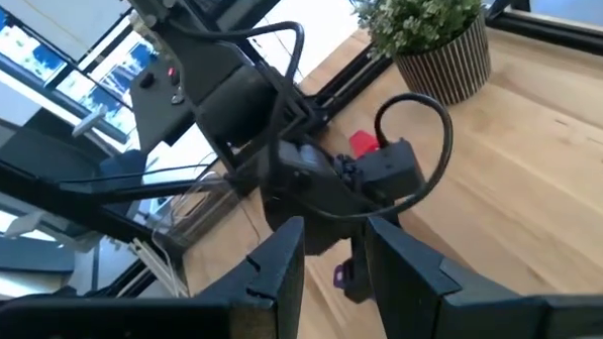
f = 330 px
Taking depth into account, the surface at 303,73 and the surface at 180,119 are 0.376 m apart.
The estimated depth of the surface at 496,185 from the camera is 0.414 m.
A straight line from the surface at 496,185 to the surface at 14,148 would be 2.159 m long.
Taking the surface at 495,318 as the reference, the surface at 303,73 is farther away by 0.770 m.
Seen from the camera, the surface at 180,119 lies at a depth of 0.927 m.
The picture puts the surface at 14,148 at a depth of 1.704 m.
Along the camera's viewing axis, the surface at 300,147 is 0.251 m out.
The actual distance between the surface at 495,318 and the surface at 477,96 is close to 0.533 m.
